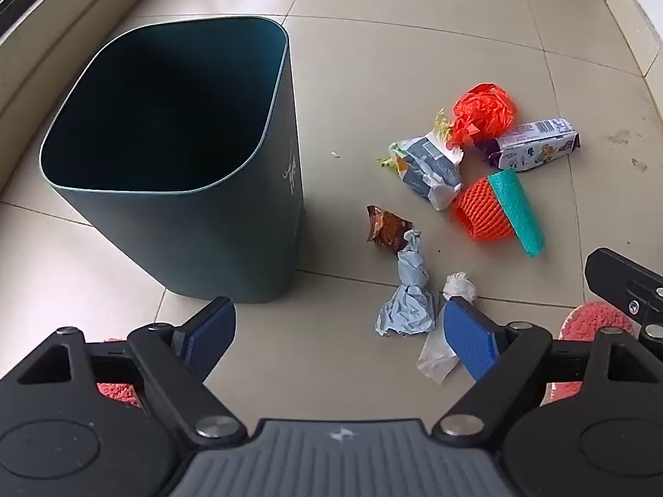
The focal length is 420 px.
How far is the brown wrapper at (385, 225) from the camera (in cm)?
58.5
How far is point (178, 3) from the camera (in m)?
0.92
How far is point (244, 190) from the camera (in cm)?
30.0
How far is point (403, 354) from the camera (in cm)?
48.2
